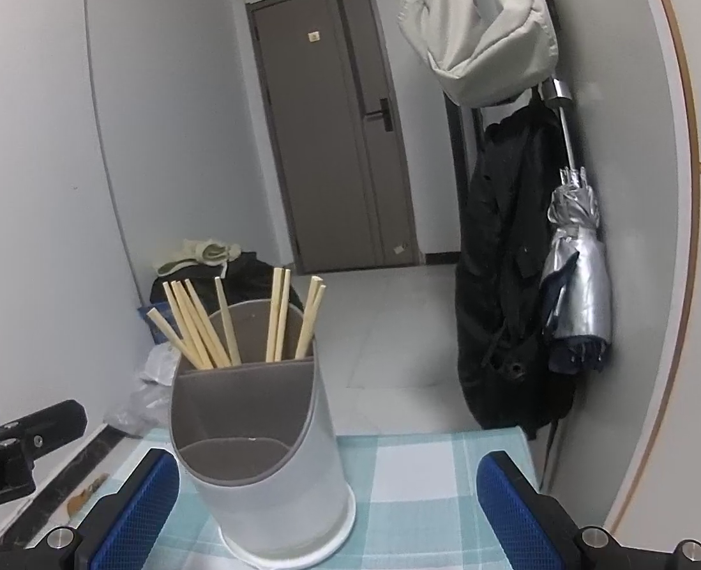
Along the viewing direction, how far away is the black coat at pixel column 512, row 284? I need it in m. 0.445 metres
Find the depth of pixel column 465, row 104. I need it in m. 0.431 metres
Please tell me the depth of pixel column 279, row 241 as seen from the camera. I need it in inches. 105.6 inches
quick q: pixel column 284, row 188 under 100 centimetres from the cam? nope
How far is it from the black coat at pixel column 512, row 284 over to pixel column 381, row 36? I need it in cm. 229.1 centimetres
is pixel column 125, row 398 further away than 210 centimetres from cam nope
